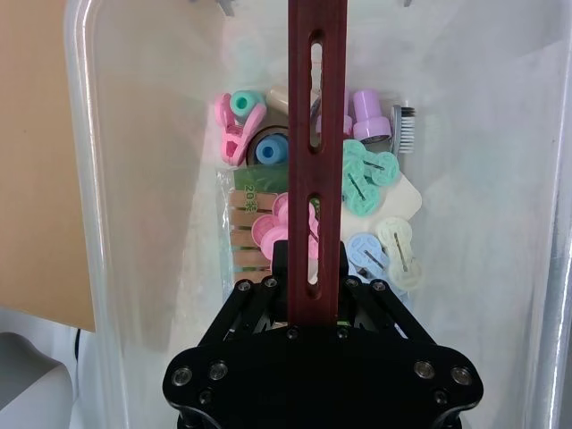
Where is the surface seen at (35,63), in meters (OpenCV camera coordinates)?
(-0.218, -0.132, 0.304)

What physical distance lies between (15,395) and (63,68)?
0.318 meters

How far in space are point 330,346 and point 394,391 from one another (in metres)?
0.024

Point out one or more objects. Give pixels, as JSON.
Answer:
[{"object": "slotted handle", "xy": [315, 107]}]

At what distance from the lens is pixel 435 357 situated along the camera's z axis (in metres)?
0.113

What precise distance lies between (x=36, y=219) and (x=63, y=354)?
0.916 ft

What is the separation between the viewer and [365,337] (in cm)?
12.0

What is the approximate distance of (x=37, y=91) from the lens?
30.9 centimetres

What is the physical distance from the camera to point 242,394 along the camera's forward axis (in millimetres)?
102

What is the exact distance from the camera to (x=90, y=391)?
21.32 inches

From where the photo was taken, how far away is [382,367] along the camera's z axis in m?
0.110

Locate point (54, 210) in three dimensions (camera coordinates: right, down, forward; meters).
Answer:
(-0.221, -0.004, 0.333)

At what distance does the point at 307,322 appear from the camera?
13.8 centimetres

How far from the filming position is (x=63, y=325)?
0.503 meters

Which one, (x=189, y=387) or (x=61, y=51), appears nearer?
(x=189, y=387)

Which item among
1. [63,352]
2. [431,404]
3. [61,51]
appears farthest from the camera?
[63,352]

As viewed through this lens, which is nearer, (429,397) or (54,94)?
(429,397)

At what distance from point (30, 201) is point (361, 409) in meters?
0.362
